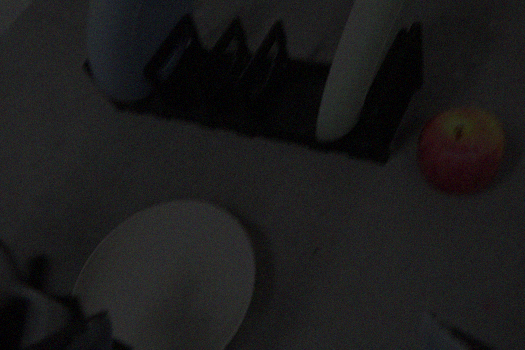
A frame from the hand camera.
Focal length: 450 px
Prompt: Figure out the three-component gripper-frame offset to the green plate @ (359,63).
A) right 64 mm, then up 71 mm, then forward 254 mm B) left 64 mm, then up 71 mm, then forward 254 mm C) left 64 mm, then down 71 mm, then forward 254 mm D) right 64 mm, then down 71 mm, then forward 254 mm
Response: A)

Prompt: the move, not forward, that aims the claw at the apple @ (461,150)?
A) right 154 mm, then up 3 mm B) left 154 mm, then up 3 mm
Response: A)

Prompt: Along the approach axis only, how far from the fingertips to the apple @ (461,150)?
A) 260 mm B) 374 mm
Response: A)

